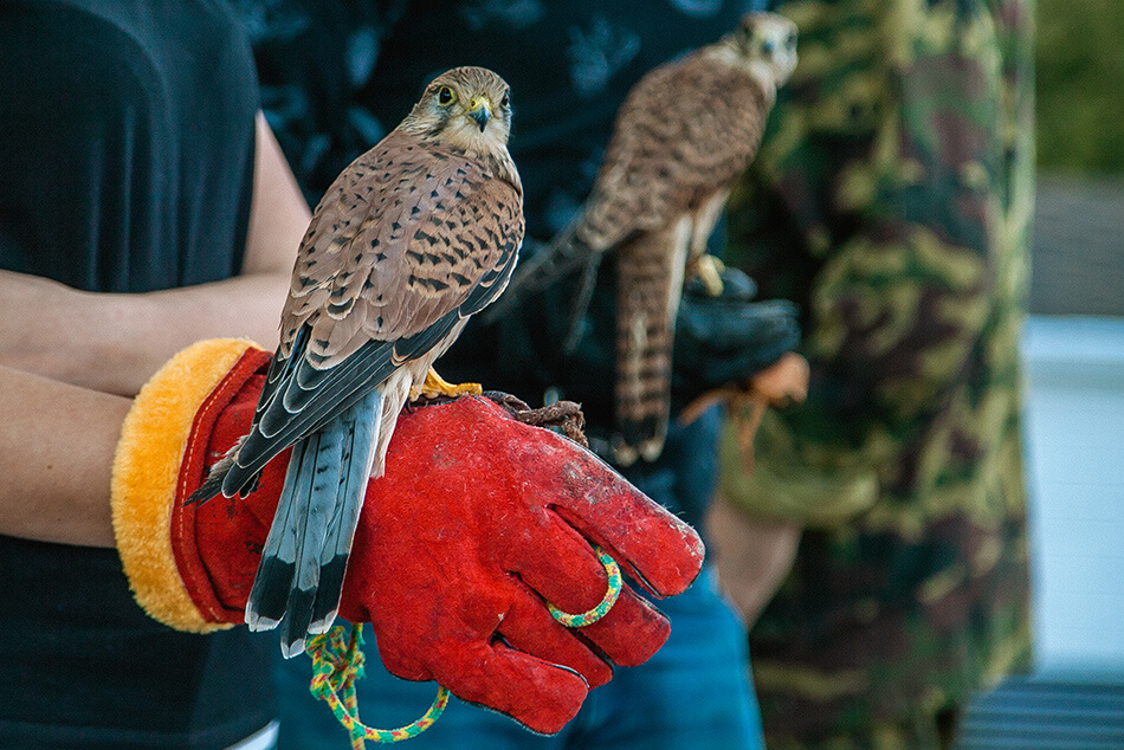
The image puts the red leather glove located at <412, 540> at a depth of 801 mm.
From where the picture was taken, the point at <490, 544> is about 809 mm away.
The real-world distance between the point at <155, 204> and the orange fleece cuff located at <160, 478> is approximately 146 mm.
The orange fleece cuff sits 806 mm from the camera.
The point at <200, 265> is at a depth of 887 mm.
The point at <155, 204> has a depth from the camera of 839 mm.
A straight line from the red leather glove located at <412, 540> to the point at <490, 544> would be 40 mm long.
